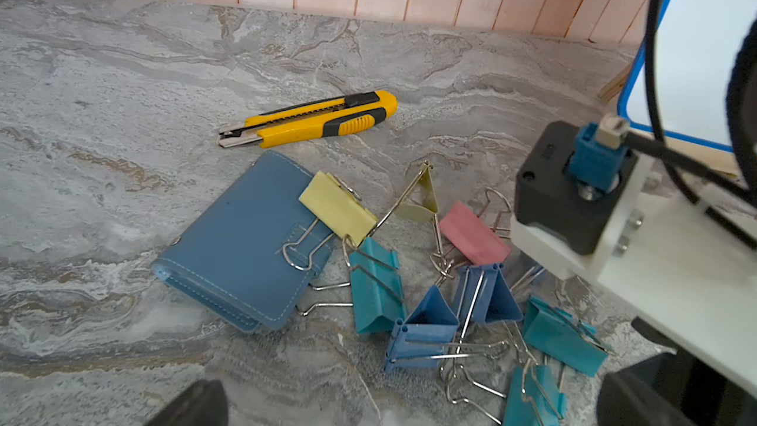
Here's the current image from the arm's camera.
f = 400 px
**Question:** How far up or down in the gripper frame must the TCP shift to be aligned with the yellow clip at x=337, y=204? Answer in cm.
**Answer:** down: 5.1cm

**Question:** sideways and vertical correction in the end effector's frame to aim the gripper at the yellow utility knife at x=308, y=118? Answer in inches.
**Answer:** left: 3.3in, down: 1.0in

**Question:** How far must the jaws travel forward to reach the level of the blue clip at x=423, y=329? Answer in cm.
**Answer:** 8.3cm

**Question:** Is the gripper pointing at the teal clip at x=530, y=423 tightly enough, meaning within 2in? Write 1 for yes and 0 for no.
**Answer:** 0

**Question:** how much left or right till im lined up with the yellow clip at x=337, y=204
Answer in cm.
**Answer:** left: 4.9cm

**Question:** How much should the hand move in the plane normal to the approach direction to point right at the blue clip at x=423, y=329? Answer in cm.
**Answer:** right: 0.6cm, down: 7.4cm

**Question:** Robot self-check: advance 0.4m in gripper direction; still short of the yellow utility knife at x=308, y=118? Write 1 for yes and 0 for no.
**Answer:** 0

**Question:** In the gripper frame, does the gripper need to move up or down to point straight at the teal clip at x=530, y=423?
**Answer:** down

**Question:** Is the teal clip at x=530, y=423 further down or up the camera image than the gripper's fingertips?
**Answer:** down

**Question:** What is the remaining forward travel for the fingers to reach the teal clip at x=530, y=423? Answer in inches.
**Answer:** 2.8in

